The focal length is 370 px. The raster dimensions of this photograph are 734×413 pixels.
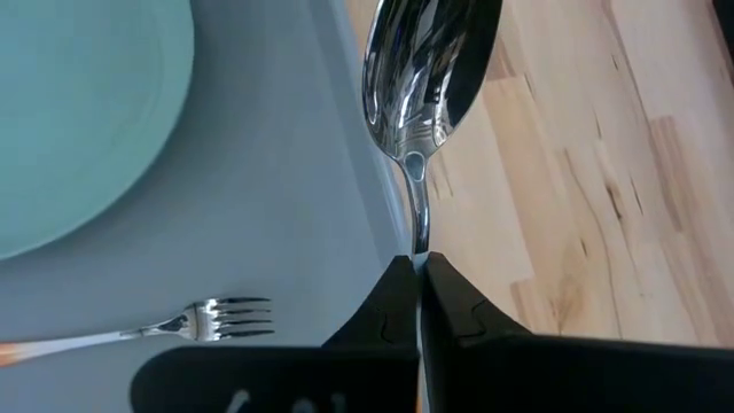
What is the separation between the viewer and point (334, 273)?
0.813 ft

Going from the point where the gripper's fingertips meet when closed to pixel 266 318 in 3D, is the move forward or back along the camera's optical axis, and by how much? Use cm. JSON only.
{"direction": "forward", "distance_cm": 13.0}

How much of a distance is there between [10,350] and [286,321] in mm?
160

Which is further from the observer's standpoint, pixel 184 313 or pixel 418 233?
pixel 184 313

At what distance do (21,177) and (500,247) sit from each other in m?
0.316

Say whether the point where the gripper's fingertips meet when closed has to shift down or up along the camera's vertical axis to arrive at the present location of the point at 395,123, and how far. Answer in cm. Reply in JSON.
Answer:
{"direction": "up", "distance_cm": 4.0}

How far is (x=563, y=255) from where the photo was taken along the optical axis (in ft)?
0.895

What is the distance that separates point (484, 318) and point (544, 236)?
0.231 metres

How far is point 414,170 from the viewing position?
3.83 inches

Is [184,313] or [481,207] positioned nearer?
[184,313]

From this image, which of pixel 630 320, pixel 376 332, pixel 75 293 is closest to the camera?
pixel 376 332

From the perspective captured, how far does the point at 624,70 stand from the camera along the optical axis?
29.8 centimetres

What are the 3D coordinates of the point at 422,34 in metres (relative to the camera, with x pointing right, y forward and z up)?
(0.012, 0.087, 0.041)

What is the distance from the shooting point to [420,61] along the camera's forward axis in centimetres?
8.8

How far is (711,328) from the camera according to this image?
0.919 feet

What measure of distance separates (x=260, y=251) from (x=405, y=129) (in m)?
0.178

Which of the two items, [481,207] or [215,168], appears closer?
[215,168]

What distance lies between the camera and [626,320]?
0.895 ft

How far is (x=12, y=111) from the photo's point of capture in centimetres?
23.3

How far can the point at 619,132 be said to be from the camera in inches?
11.45

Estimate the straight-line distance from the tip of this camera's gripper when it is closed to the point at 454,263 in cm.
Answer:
16.1

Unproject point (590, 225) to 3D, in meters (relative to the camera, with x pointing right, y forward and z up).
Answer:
(0.164, 0.278, -0.012)

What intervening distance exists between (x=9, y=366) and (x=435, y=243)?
0.270 meters

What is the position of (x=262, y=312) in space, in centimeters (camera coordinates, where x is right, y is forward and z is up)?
(-7.1, 23.9, -6.6)

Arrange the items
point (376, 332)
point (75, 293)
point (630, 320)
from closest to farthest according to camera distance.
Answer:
point (376, 332)
point (75, 293)
point (630, 320)

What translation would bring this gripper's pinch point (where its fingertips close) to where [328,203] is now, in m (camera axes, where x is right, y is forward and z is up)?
(-0.040, 0.144, 0.023)

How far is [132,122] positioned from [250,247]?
0.110m
